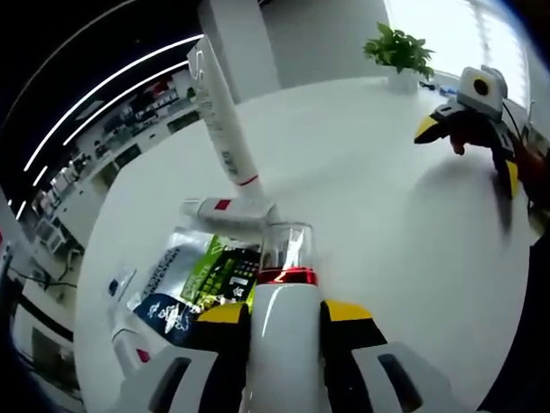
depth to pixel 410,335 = 83 mm.
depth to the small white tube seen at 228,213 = 182 mm.
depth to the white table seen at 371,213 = 174 mm.
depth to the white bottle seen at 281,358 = 67 mm.
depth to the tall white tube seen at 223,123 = 160 mm.
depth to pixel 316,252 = 158 mm.
